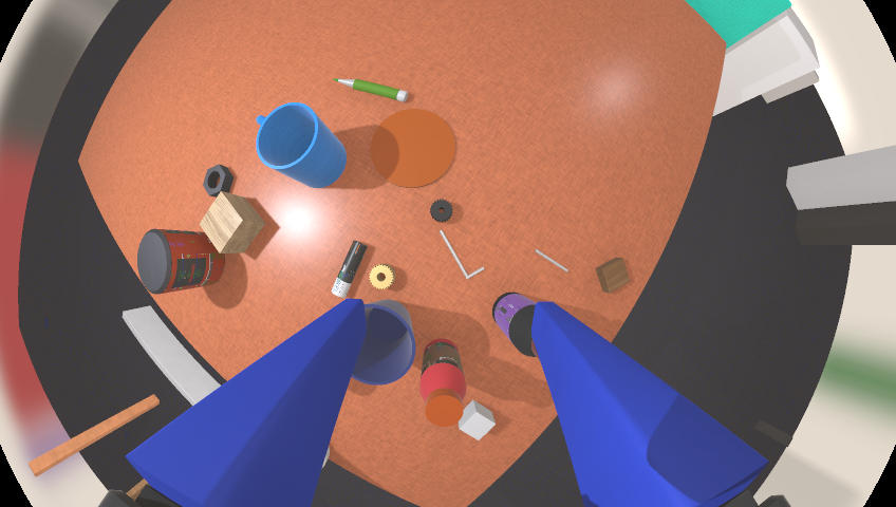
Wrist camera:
You point straight at the gear located at [444, 207] after moving 0.005 metres to the left and 0.008 metres up.
In the pointing direction, the distance still to close between the jaws and the gear located at [377, 278] is 0.196 metres.
Aligning the claw with the point at [448, 61] in the tool frame takes 0.001 metres to the left and 0.194 metres up.
The hex key lies ahead of the gripper tips, along the gripper axis, by 0.218 metres.
Moving straight along its axis, the tool tip reaches the level of the cup located at [386, 344] after 0.177 metres.
The hex key is positioned to the gripper's right.
The end effector reaches the bottle located at [443, 382] with its fingertips after moving 0.005 metres to the left, 0.113 metres down and 0.086 metres forward.
